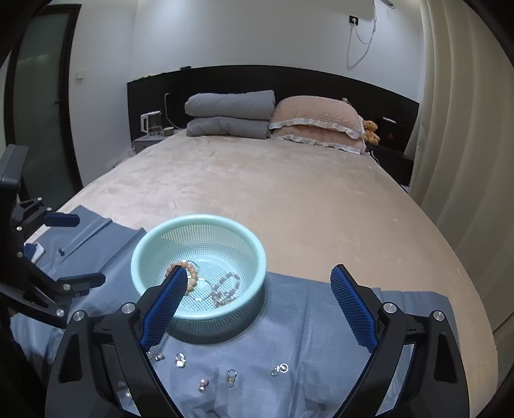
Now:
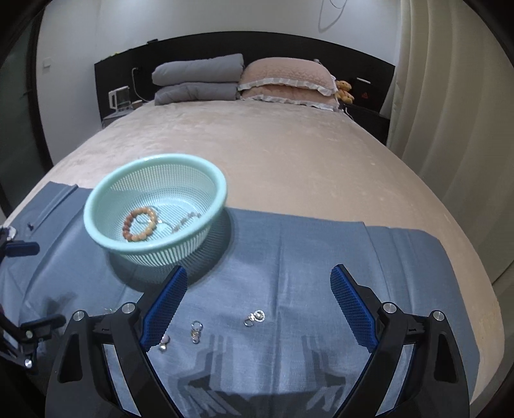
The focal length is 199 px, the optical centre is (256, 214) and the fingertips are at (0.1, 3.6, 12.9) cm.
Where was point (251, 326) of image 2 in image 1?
[276, 376]
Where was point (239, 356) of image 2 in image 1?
[265, 398]
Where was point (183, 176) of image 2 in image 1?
[223, 237]
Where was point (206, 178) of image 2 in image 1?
[246, 246]
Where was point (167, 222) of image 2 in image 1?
[206, 279]
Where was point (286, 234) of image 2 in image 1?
[312, 299]
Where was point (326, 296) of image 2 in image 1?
[339, 354]
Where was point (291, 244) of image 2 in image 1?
[315, 309]
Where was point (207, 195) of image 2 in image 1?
[244, 257]
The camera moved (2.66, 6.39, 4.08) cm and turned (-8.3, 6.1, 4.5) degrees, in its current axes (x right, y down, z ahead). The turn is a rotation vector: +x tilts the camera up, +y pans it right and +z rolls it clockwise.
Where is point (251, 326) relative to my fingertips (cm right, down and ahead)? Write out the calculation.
In image 1: (276, 376)
Lens distortion: too large to triangulate
Depth ~ 19.4 cm
Right of the camera ~ -0.6 cm
Down from the camera ~ 12.4 cm
Offset = (right, down, depth) - fingertips = (-0.6, 12.4, 19.4) - (0.1, 3.6, 12.9) = (-0.7, 8.8, 6.5) cm
Between the fingers? no
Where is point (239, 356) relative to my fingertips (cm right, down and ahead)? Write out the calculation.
In image 1: (265, 398)
Lens distortion: too large to triangulate
Depth ~ 16.7 cm
Right of the camera ~ -1.8 cm
Down from the camera ~ 14.7 cm
Offset = (right, down, depth) - fingertips = (-1.8, 14.7, 16.7) - (0.1, 3.6, 12.9) = (-1.9, 11.1, 3.8) cm
Between the fingers? no
